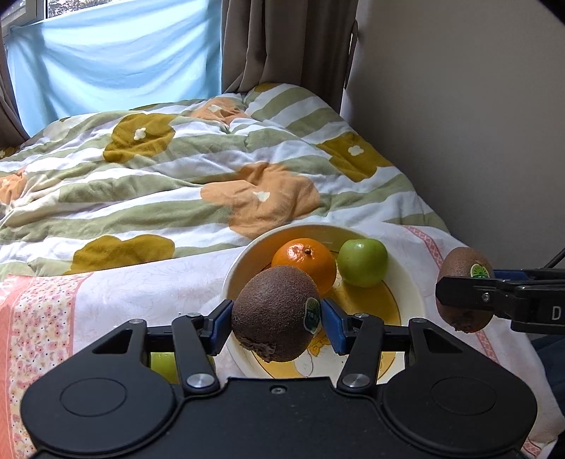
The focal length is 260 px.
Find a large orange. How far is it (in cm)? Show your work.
Pixel: (304, 254)
Edge pixels: (282, 245), (335, 277)
Size in the image = √((335 - 282)² + (277 - 245)²) = 62 px
Actual size ≈ 5.8 cm
Distance from the camera = focal length × actual size / size in the image = 260 × 5.8 / 62 = 24.3 cm
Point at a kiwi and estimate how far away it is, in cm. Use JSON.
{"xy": [275, 313], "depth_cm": 12.7}
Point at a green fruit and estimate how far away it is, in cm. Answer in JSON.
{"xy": [362, 258], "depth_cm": 25.0}
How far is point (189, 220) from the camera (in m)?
0.552
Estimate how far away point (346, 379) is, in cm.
6.2
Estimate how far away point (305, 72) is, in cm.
109.0
